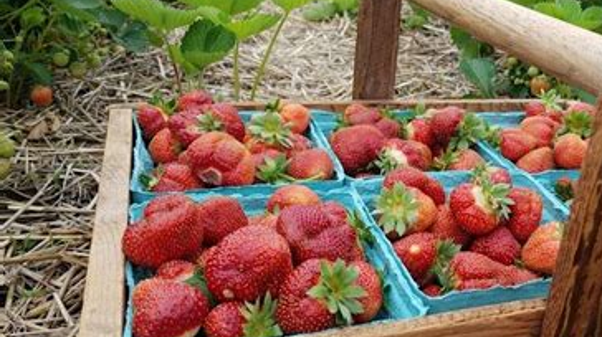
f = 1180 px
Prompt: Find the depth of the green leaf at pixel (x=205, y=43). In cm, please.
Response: 84.1 cm, roughly.

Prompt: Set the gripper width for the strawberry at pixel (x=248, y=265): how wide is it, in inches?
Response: My estimate is 1.5 in.

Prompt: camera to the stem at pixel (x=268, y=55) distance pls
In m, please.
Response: Roughly 0.904 m from the viewpoint.

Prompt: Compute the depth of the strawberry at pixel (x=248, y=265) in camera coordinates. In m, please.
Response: Somewhere near 0.498 m.

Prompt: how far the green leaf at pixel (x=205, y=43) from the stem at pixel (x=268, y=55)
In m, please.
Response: approx 0.074 m

